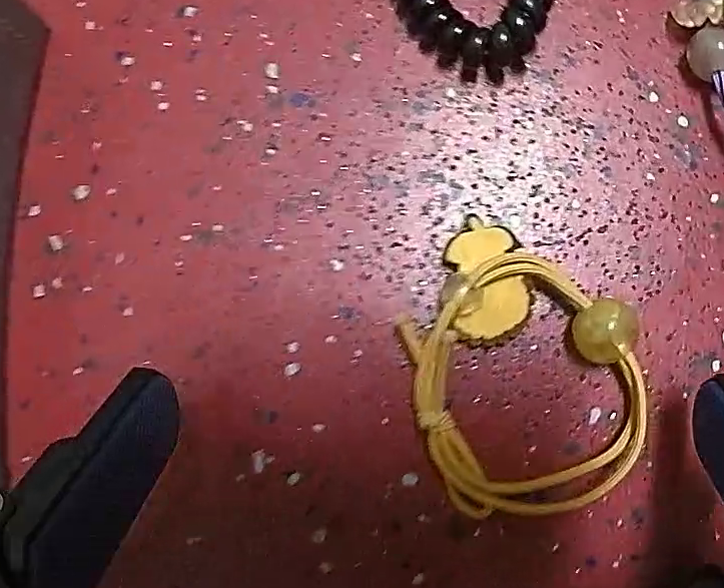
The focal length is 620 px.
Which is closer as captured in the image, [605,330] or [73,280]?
[605,330]

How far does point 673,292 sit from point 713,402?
0.032 m

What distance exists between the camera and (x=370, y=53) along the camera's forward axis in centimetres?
13.6

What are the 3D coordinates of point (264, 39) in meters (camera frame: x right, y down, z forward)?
(-0.025, -0.061, 0.140)

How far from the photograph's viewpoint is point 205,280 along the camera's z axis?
0.447ft

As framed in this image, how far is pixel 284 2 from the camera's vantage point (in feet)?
0.459

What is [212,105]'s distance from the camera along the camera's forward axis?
0.458ft

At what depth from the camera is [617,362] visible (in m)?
0.120

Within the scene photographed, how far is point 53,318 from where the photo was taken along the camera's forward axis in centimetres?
14.1

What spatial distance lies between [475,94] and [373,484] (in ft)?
0.291

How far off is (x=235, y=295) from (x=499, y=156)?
65 millimetres

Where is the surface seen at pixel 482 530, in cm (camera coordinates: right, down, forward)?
(2.4, 5.1, 12.5)

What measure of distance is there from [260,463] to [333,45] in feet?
0.317

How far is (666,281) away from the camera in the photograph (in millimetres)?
124

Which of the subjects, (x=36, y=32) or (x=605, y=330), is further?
(x=36, y=32)

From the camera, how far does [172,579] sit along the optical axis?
13.2cm
